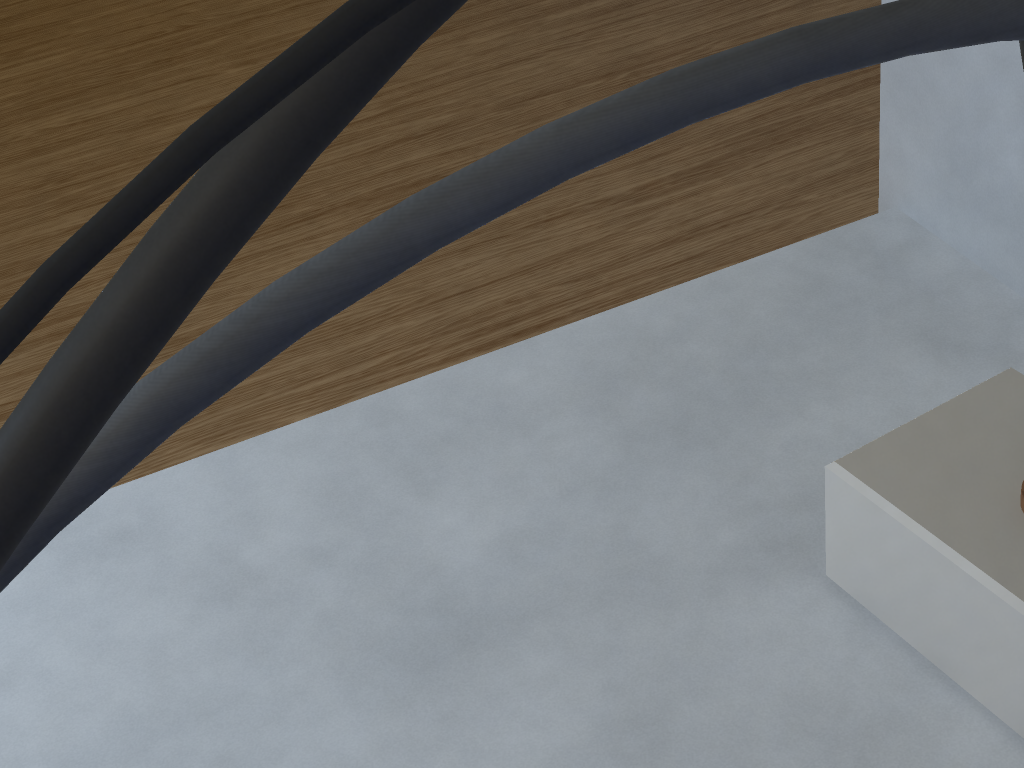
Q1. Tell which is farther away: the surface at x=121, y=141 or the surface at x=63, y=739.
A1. The surface at x=121, y=141.

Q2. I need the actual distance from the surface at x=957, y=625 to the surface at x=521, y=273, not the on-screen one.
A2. Around 1500 millimetres.

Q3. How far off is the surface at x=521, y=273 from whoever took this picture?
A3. Around 1907 millimetres.

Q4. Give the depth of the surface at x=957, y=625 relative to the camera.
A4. Around 425 millimetres.

